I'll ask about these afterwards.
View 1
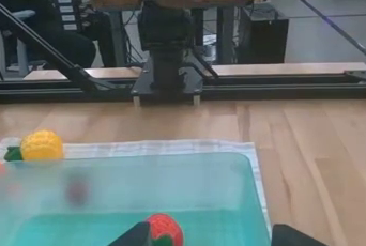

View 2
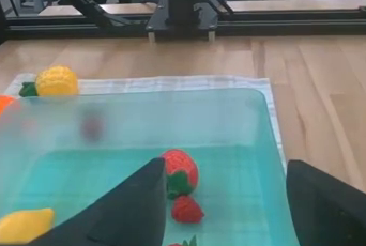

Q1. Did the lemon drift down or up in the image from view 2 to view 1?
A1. down

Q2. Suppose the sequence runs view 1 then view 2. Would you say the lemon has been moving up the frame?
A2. yes

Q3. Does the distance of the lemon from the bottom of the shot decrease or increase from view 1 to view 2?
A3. increase

